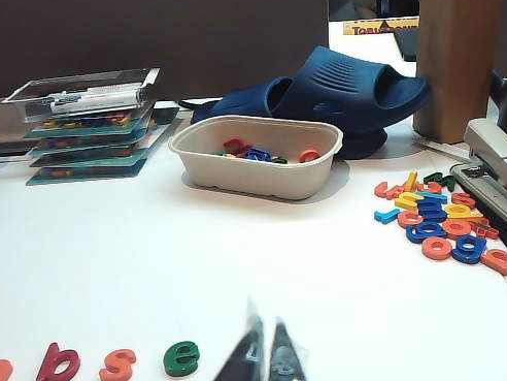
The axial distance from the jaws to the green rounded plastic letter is 4.9 inches.
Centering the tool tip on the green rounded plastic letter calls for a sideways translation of 3.1 inches left.
